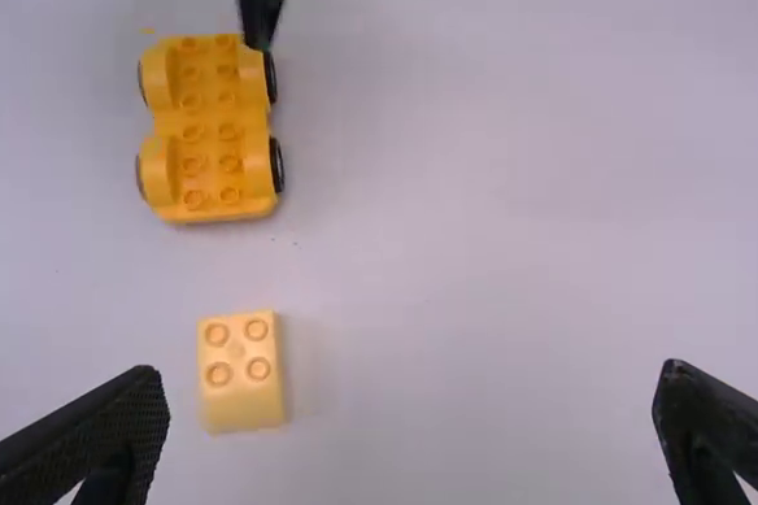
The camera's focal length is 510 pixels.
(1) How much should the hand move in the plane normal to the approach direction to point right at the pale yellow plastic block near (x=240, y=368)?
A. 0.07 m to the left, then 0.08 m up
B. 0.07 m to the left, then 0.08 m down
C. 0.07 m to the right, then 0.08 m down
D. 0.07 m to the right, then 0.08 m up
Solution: B
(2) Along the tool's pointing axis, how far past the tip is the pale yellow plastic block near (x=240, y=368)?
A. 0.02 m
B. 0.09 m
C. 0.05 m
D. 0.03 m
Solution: B
